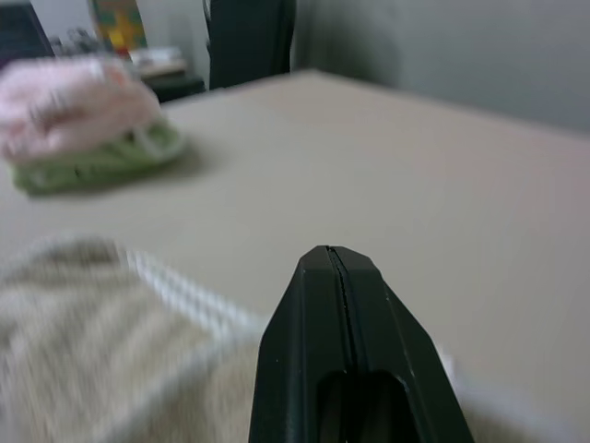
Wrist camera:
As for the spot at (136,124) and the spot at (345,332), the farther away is the spot at (136,124).
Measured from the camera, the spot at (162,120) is 42.4 centimeters away.
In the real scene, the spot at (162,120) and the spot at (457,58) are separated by 70.0 centimeters, point to point.
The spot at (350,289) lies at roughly 7.1 centimeters from the camera.
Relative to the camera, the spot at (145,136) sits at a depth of 40.0 centimeters.
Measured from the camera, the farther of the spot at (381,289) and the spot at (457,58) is the spot at (457,58).
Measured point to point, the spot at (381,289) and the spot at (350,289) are 0.6 centimeters apart.
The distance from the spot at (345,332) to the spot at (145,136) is 39.3 centimeters.
